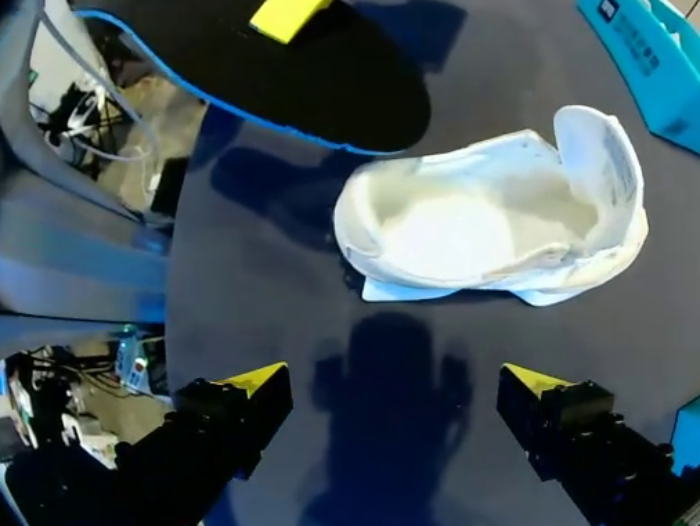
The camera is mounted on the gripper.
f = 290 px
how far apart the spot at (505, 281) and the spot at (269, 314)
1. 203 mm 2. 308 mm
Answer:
1. 203 mm
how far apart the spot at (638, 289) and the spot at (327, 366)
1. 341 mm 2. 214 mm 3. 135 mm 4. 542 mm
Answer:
1. 341 mm
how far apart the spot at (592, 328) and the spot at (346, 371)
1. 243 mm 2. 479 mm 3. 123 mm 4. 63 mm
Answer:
1. 243 mm
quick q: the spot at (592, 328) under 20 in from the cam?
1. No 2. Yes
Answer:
2. Yes
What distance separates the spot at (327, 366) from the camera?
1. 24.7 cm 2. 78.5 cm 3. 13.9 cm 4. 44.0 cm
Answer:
1. 24.7 cm
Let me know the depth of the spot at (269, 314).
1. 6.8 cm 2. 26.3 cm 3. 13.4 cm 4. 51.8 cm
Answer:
2. 26.3 cm
